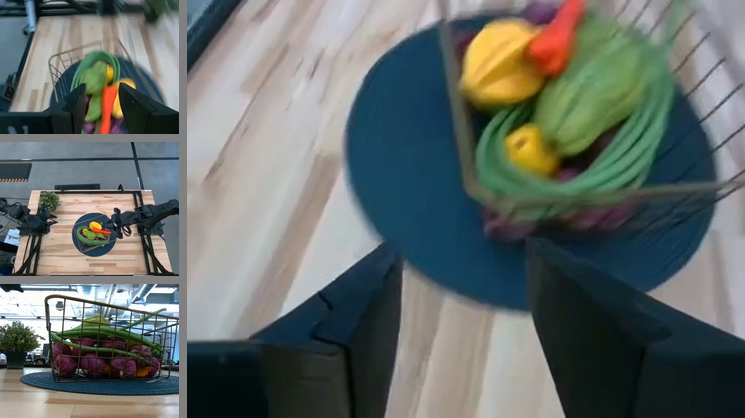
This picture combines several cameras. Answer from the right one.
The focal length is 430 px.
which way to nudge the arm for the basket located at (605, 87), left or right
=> right
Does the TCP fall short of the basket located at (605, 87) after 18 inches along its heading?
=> no
